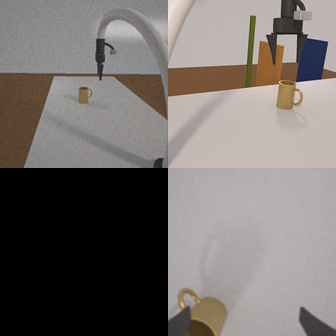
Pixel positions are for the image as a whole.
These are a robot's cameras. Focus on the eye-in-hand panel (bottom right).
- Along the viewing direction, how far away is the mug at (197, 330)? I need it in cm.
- 30.7 cm.
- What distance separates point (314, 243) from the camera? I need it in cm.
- 32.6 cm.
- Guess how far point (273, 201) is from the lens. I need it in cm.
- 32.1 cm.
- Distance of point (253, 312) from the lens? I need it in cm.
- 33.8 cm.
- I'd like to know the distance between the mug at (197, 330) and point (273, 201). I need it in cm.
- 27.4 cm.
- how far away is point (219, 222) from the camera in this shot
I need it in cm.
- 32.6 cm.
